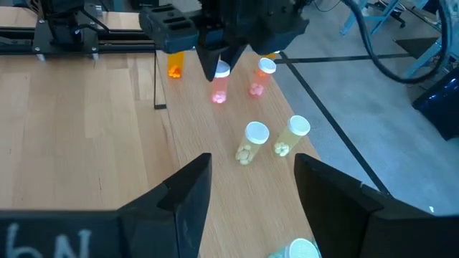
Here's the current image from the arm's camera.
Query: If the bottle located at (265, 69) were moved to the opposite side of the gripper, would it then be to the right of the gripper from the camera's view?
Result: No.
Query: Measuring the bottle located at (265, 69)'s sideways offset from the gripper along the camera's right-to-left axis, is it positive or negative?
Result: Negative.
